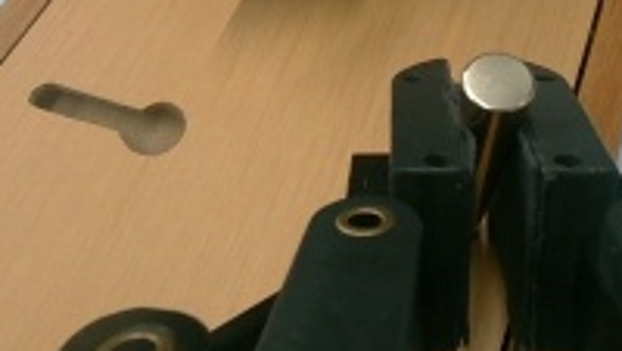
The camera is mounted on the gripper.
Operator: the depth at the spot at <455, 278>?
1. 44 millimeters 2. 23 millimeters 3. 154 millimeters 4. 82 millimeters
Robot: 4. 82 millimeters
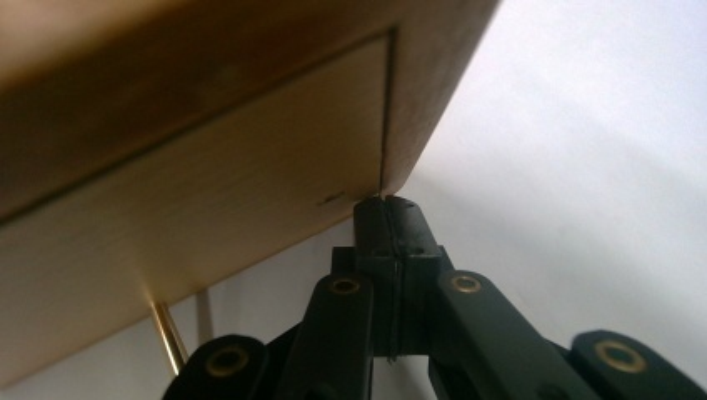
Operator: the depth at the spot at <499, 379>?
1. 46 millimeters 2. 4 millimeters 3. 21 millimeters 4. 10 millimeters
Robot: 1. 46 millimeters
